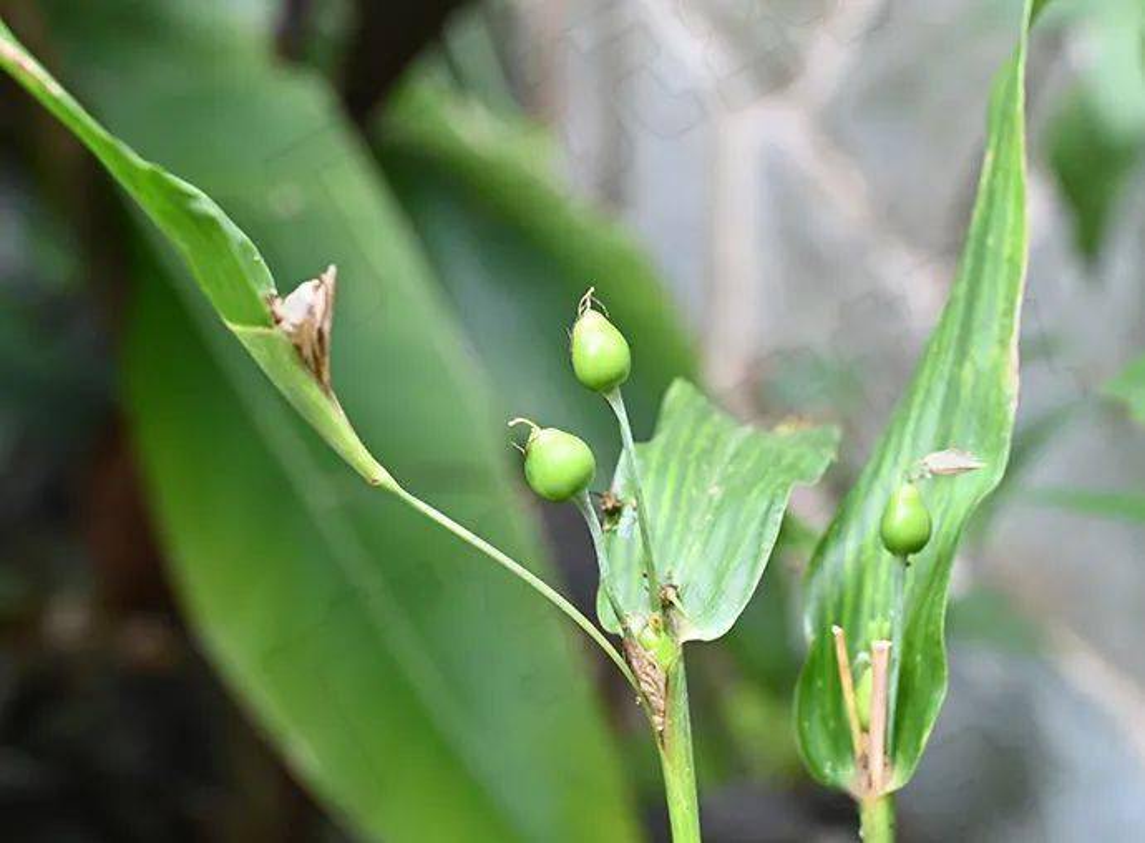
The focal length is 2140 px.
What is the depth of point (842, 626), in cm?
27.0
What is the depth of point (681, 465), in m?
0.272
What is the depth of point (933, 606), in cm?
25.5
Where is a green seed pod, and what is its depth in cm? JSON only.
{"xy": [599, 352], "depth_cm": 23.0}
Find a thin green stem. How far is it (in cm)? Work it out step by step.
Location: (520, 573)
Endpoints: (387, 487), (639, 686)
Size in pixels = √((639 − 387)² + (686 − 487)²) = 321 px
Real size ≈ 3.5 cm
Depth = focal length × real size ÷ size in pixels = 2140 × 3.5 ÷ 321 = 23.3 cm
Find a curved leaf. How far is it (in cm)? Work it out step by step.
Location: (707, 510)
Endpoints: (638, 626), (750, 427)
Size in pixels = √((750 − 638)² + (626 − 427)²) = 228 px
Real size ≈ 2.8 cm
Depth = focal length × real size ÷ size in pixels = 2140 × 2.8 ÷ 228 = 26.3 cm
